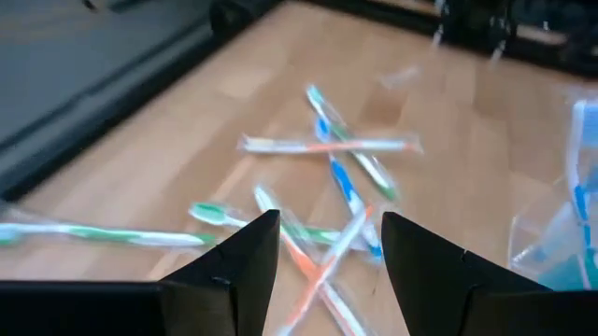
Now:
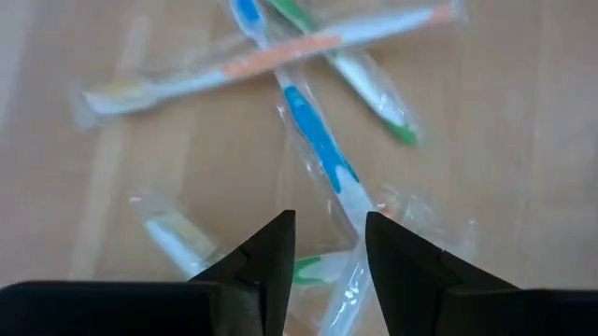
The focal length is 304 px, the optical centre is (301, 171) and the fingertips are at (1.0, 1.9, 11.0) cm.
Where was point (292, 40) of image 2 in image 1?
[338, 143]
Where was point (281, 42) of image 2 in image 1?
[333, 142]
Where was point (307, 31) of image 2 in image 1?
[347, 141]
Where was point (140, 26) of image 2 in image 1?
[275, 124]
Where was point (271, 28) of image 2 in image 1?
[331, 138]
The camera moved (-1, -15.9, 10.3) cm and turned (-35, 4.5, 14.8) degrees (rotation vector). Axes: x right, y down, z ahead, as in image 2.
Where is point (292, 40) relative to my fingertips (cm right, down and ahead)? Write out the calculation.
Same point in image 1: (338, 143)
Lens distortion: small
Corrected for the turn = (338, 143) rotated by (35, -4.5, -14.8) degrees = (281, -92)
Parallax in y = -92 - 40 = -132 px
Pixels from centre = -92 - 171 = -263 px
Depth = (focal length * move down - pixels from centre * move ahead) / parallax = (304 * (-15.9) - (-263) * 10.3) / (-132) = (-4833.6 - (-2708.9)) / (-132) = -2124.7 / (-132) = 16.1 cm
Right of the camera = (x - centre x) * depth / focal length = (292 - 301) * 16.1 / 304 = -0.5 cm
Down from the camera = (y - centre y) * depth / focal length = (40 - 171) * 16.1 / 304 = -6.9 cm
Offset = (right, down, depth) - fingertips = (-0.5, -6.9, 16.1) - (1.0, 1.9, 11.0) = (-1.5, -8.8, 5.1) cm
Between the fingers? no
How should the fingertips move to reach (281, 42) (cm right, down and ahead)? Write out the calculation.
Same point in image 1: (333, 142)
Lens distortion: small
Corrected for the turn = (333, 142) rotated by (35, -4.5, -14.8) degrees = (274, -92)
Parallax in y = -92 - 42 = -134 px
Pixels from centre = -92 - 171 = -263 px
Depth = (focal length * move down - pixels from centre * move ahead) / parallax = (304 * (-15.9) - (-263) * 10.3) / (-134) = (-4833.6 - (-2708.9)) / (-134) = -2124.7 / (-134) = 15.9 cm
Right of the camera = (x - centre x) * depth / focal length = (281 - 301) * 15.9 / 304 = -1.0 cm
Down from the camera = (y - centre y) * depth / focal length = (42 - 171) * 15.9 / 304 = -6.7 cm
Offset = (right, down, depth) - fingertips = (-1.0, -6.7, 15.9) - (1.0, 1.9, 11.0) = (-2.0, -8.6, 4.9) cm
Between the fingers? no
